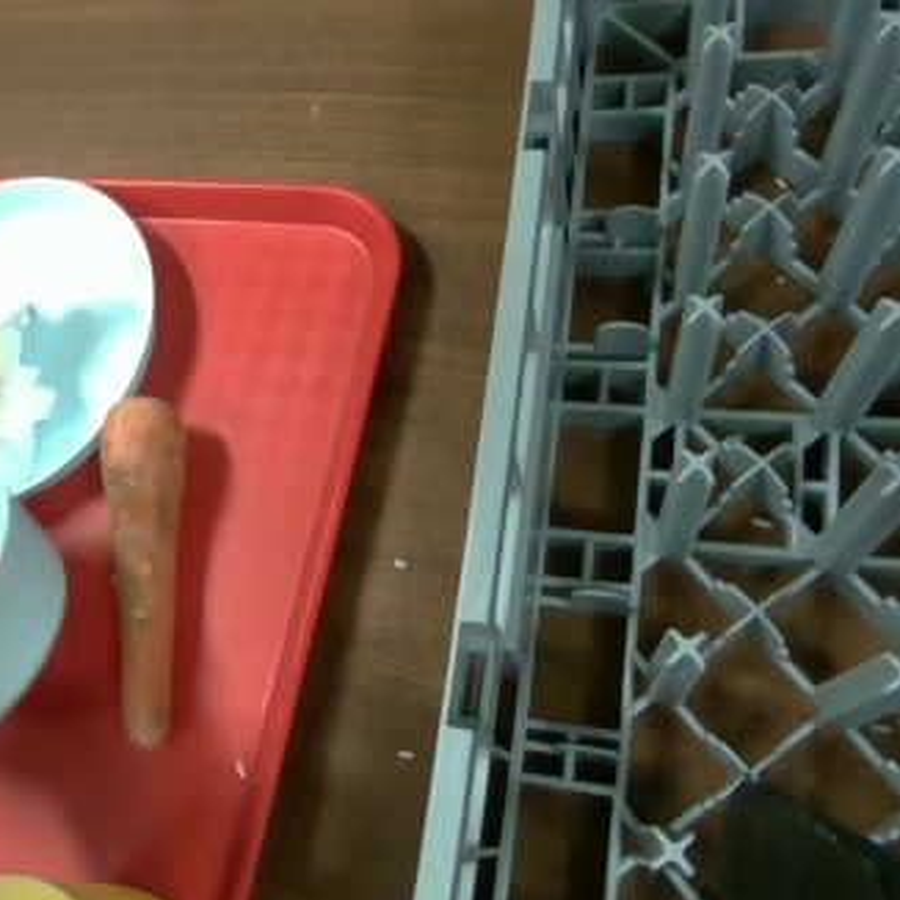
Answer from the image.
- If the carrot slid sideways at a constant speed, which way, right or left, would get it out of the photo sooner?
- left
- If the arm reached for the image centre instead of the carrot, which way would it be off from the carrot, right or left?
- right
